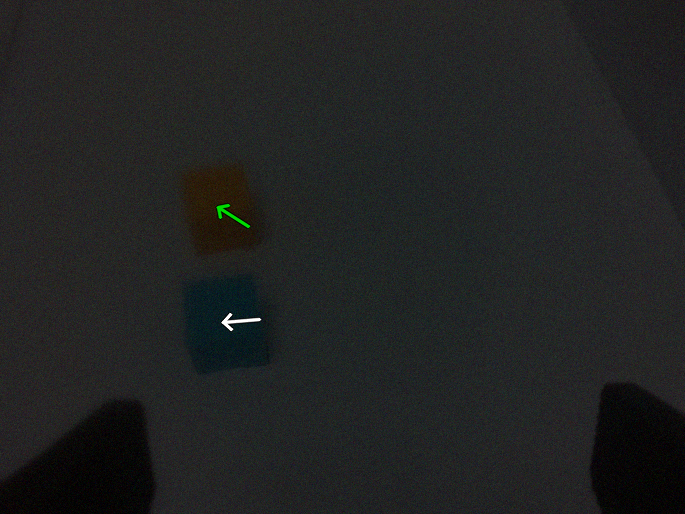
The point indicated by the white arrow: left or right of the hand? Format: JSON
{"answer": "left"}
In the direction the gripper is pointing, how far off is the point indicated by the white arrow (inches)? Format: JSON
{"answer_in": 8.6}
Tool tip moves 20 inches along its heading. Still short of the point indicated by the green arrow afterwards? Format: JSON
{"answer": false}
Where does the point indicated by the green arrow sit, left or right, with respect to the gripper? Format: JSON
{"answer": "left"}
